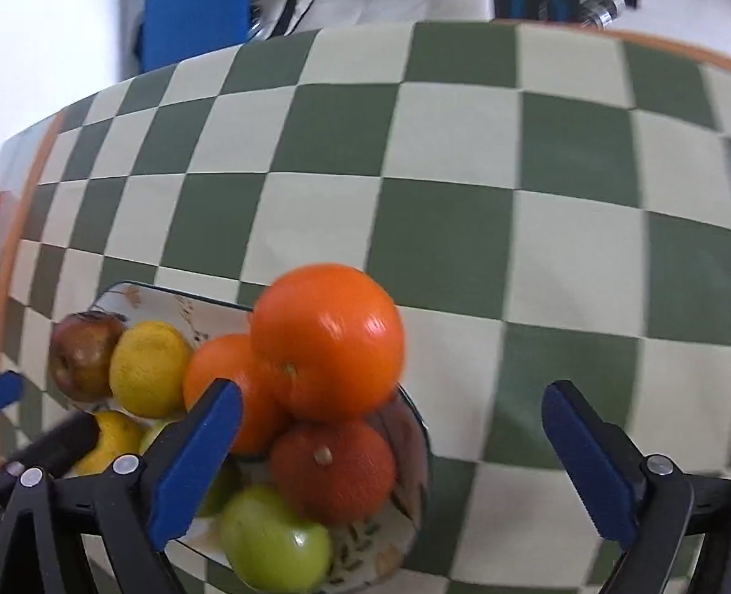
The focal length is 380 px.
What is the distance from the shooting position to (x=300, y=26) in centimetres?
65.4

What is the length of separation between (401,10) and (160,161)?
0.609 metres

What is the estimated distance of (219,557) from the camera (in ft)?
0.580

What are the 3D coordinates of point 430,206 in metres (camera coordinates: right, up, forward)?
(0.036, 0.050, 0.207)

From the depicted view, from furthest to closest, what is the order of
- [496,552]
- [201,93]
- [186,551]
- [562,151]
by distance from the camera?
[201,93] > [186,551] > [562,151] > [496,552]

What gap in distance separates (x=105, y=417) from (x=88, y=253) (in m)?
0.178

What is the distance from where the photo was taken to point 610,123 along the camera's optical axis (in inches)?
7.29

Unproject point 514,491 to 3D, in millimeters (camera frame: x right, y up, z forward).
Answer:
(75, -102, 169)

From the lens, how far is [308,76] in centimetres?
24.8

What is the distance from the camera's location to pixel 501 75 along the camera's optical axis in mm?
209

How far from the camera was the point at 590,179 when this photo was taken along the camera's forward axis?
184 millimetres

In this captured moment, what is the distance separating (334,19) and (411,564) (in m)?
0.855

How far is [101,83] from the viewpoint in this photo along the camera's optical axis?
0.683 m

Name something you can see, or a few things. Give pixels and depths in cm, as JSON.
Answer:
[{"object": "plate", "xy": [413, 451], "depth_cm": 16.4}, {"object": "smooth red apple", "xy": [83, 354], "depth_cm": 18.7}, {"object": "green-and-cream checked tablecloth", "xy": [519, 226], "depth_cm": 19.2}, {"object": "waxy green apple", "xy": [275, 543], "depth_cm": 14.3}]

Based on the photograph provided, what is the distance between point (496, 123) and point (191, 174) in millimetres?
219

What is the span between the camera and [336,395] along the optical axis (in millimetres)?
131

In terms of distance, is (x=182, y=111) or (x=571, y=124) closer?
(x=571, y=124)

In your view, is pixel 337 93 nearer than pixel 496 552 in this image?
No
